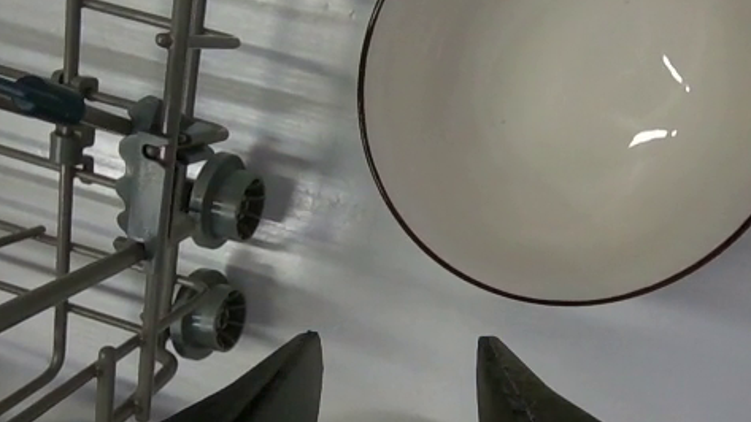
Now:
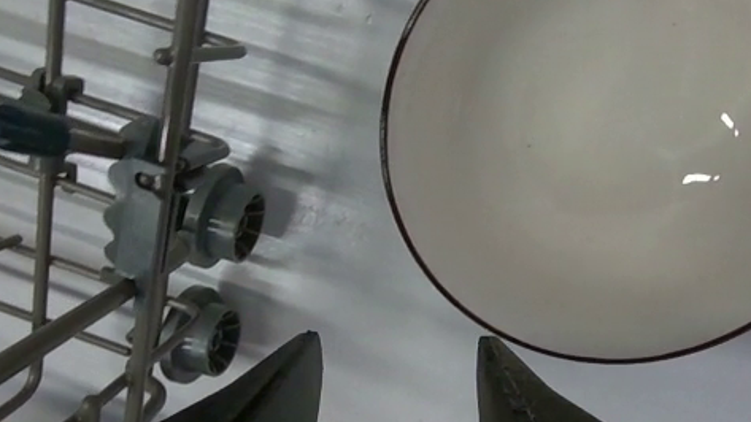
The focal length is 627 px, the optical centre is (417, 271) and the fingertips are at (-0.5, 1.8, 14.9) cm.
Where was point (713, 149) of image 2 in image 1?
[668, 106]
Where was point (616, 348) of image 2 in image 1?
[587, 290]
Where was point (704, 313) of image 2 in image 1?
[664, 253]
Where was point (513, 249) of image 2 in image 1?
[493, 213]
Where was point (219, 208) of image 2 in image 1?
[222, 191]
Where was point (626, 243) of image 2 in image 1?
[597, 202]
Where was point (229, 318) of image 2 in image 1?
[234, 297]
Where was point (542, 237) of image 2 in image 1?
[519, 202]
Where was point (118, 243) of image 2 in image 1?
[129, 213]
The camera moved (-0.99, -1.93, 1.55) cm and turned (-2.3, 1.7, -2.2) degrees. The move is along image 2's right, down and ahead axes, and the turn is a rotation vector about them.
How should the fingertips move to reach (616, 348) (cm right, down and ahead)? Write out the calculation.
Same point in image 1: (587, 290)
Lens distortion: small
With the camera's turn undone = (587, 290) rotated by (2.3, -1.7, 2.2) degrees = (567, 271)
Parallax in y = 271 − 348 = -77 px
Pixels from centre = 271 − 271 = 0 px
Depth = (focal length × move down − pixels from centre × move ahead) ÷ parallax = (627 × (-1.93) − 0 × 1.55) ÷ (-77) = (-1210.11 − 0) ÷ (-77) = -1210.11 ÷ (-77) = 15.7 cm
Right of the camera = (x − centre x) × depth ÷ focal length = (616 − 417) × 15.7 ÷ 627 = 5.0 cm
Down from the camera = (y − centre y) × depth ÷ focal length = (348 − 271) × 15.7 ÷ 627 = 1.9 cm
From the fingertips = (right, down, depth) − fingertips = (5.0, 1.9, 15.7) − (-0.5, 1.8, 14.9) = (5.5, 0.1, 0.8) cm
Between the fingers? no
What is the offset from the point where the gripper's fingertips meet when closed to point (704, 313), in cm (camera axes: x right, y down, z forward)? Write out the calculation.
Same point in image 1: (664, 253)
Lens distortion: small
With the camera's turn undone = (664, 253) rotated by (2.3, -1.7, 2.2) degrees = (644, 237)
Parallax in y = 237 − 313 = -76 px
Pixels from centre = 237 − 271 = -34 px
Depth = (focal length × move down − pixels from centre × move ahead) ÷ parallax = (627 × (-1.93) − (-34) × 1.55) ÷ (-76) = (-1210.11 − (-52.7)) ÷ (-76) = -1157.41 ÷ (-76) = 15.2 cm
Right of the camera = (x − centre x) × depth ÷ focal length = (704 − 417) × 15.2 ÷ 627 = 7.0 cm
Down from the camera = (y − centre y) × depth ÷ focal length = (313 − 271) × 15.2 ÷ 627 = 1.0 cm
From the fingertips = (right, down, depth) − fingertips = (7.0, 1.0, 15.2) − (-0.5, 1.8, 14.9) = (7.5, -0.8, 0.3) cm
Between the fingers? no
